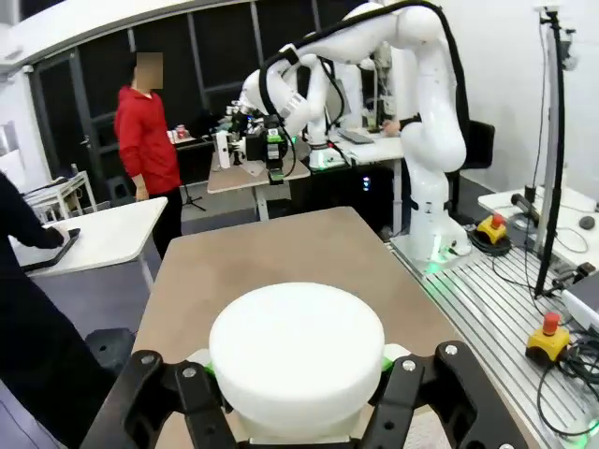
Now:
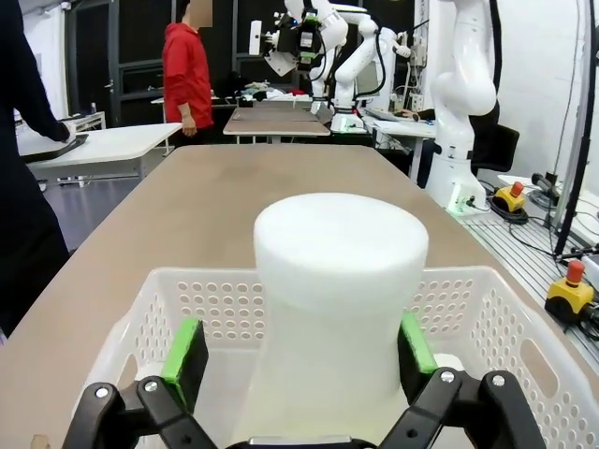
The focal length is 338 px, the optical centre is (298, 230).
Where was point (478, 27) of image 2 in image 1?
[440, 77]
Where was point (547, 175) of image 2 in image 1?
[526, 191]
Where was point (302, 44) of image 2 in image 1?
[270, 156]
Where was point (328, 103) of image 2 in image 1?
[302, 137]
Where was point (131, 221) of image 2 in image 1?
hidden
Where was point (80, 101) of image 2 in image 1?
[59, 159]
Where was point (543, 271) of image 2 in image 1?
[526, 311]
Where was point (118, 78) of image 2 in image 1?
[93, 132]
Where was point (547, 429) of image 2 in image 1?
out of view
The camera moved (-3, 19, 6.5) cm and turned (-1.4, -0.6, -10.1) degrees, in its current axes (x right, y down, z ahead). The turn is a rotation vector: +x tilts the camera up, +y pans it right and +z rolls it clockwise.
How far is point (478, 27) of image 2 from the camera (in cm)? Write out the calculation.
Match in image 1: (440, 77)
Lens distortion: too large to triangulate
Estimated depth ≈ 66.9 cm
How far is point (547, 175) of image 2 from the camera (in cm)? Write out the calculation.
Match in image 1: (526, 191)
Lens distortion: too large to triangulate
Estimated depth ≈ 104.6 cm
